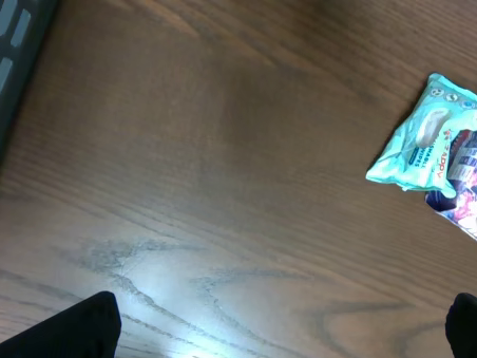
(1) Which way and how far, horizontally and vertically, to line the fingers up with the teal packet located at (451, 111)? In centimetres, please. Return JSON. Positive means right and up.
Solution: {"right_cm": 15.1, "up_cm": 0.2}
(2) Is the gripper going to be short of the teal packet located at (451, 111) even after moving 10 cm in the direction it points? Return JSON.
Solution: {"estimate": true}
